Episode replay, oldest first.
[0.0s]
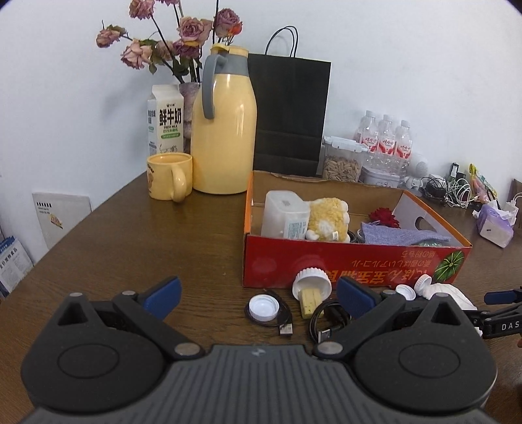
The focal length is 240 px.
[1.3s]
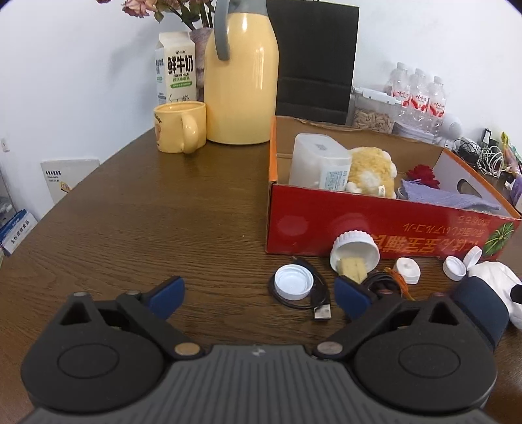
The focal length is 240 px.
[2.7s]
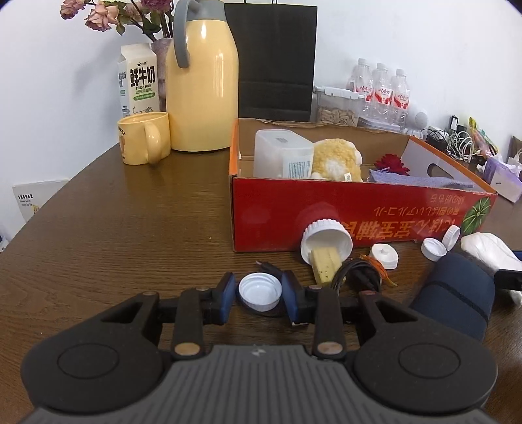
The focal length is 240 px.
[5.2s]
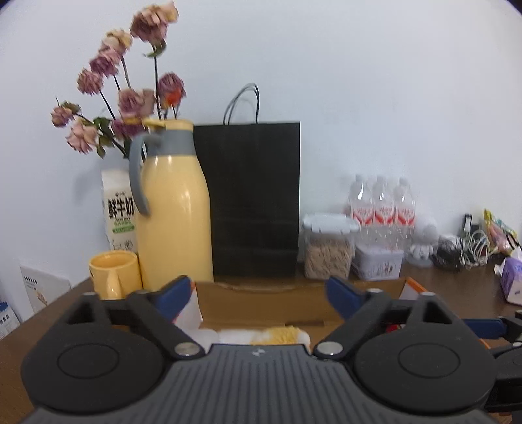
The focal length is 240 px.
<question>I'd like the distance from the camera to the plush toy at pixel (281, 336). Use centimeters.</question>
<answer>21.1 cm</answer>
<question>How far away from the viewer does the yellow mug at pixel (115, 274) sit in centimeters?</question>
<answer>32.8 cm</answer>
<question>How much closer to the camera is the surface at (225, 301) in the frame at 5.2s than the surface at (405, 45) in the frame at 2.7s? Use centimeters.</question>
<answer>16.7 cm</answer>
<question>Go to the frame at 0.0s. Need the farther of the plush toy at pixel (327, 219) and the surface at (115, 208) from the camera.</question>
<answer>the surface at (115, 208)</answer>
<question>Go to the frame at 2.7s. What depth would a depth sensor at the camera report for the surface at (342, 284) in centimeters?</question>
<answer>17.7 cm</answer>
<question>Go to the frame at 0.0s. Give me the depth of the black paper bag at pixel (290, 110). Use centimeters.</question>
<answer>56.1 cm</answer>
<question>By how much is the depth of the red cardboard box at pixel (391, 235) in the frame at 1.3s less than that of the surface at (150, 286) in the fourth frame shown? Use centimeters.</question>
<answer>19.6 cm</answer>
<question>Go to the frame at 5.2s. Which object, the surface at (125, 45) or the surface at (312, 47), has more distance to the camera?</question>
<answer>the surface at (312, 47)</answer>
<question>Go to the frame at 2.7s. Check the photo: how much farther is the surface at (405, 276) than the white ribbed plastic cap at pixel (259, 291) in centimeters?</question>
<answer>3.0 cm</answer>
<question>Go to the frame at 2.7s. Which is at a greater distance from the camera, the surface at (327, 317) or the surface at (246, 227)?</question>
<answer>the surface at (246, 227)</answer>
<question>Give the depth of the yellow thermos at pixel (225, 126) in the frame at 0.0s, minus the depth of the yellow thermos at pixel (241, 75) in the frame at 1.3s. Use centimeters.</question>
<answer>8.8 cm</answer>
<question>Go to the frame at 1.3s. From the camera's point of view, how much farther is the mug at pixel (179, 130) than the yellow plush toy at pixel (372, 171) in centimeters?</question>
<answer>15.4 cm</answer>
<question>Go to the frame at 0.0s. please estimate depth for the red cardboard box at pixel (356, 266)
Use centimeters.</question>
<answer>25.4 cm</answer>
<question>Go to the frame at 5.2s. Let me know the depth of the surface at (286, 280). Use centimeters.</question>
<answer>50.7 cm</answer>
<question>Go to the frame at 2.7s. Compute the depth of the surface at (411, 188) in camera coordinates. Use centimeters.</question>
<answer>17.9 cm</answer>
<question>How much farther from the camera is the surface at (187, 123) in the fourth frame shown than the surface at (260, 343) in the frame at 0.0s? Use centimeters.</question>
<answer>18.2 cm</answer>
